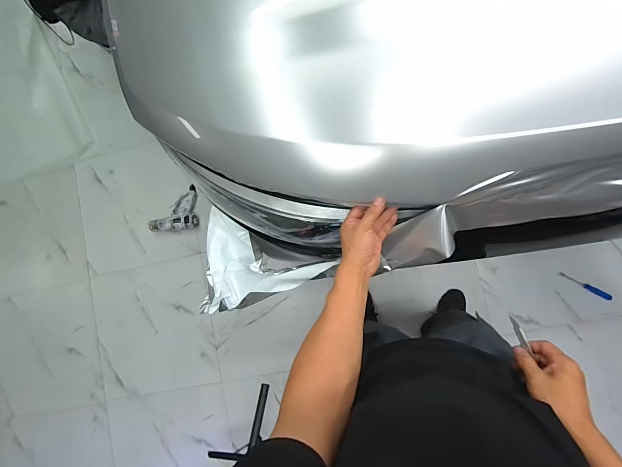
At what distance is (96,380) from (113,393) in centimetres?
10.3

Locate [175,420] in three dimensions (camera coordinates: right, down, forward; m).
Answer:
(-0.628, 0.863, 1.489)

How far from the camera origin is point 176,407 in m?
1.50

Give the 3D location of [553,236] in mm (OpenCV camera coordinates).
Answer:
(892, 10, 1183)

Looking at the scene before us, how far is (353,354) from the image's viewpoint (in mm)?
457

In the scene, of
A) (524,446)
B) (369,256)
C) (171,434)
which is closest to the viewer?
(524,446)

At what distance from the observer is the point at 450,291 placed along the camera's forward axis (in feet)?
4.53

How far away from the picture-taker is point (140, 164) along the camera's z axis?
1725 millimetres

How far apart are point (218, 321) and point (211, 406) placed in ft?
1.24

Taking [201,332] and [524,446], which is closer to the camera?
[524,446]

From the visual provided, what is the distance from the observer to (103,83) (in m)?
1.75

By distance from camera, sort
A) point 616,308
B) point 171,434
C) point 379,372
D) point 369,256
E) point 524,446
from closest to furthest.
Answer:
point 524,446 → point 379,372 → point 369,256 → point 616,308 → point 171,434

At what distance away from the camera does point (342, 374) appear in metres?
0.43

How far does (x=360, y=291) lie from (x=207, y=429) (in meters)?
1.35

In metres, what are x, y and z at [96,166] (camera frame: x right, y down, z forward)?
(-1.074, -0.336, 1.612)

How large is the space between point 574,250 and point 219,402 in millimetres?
1671

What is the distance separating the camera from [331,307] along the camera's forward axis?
493 mm

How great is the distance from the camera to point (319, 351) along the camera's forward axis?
0.45 metres

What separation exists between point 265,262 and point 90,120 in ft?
3.99

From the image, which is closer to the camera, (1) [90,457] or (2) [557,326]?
(2) [557,326]

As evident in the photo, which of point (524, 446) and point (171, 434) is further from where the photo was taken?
point (171, 434)

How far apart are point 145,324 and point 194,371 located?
325mm

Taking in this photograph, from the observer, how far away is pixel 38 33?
1694 mm
